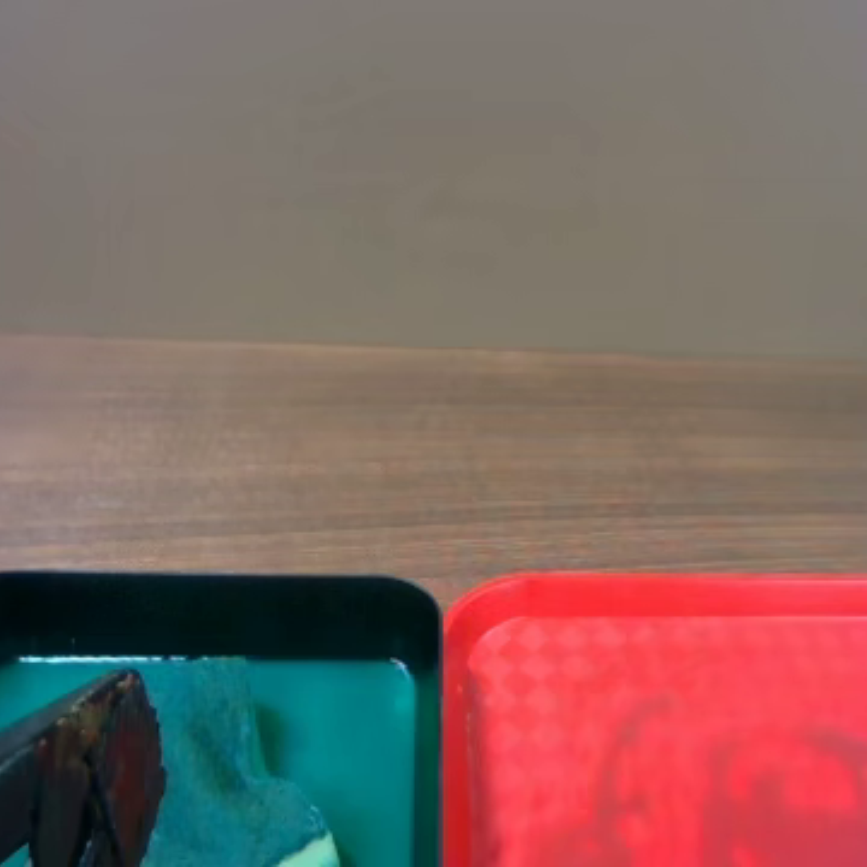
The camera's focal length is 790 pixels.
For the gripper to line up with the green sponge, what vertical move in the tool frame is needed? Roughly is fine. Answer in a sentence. Offset is 13 cm down.
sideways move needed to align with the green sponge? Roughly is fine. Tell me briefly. Looks like 9 cm left.
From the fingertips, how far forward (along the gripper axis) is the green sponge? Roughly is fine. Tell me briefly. 8 cm or so.
